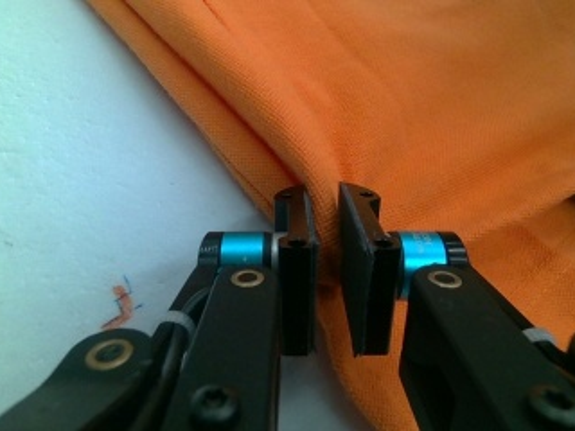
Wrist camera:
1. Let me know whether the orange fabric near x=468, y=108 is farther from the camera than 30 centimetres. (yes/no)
No.
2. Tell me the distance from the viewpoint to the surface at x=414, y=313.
7.1 centimetres.
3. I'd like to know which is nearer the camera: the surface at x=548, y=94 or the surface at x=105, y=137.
The surface at x=105, y=137.
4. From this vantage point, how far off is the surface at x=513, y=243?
12.0 centimetres.
